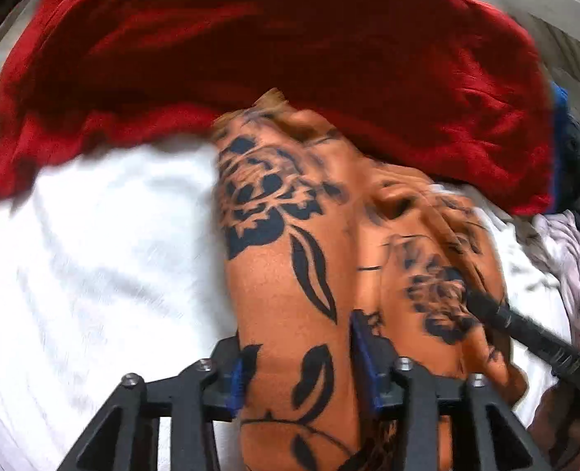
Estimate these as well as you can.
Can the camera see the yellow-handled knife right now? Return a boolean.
false
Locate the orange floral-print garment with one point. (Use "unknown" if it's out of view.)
column 295, row 266
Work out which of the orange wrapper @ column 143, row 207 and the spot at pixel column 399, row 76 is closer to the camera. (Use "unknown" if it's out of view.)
unknown
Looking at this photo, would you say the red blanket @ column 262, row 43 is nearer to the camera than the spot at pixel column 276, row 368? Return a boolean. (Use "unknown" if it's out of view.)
false
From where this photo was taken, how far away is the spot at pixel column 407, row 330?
0.125 m
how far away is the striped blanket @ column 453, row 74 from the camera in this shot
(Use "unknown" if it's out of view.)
unknown
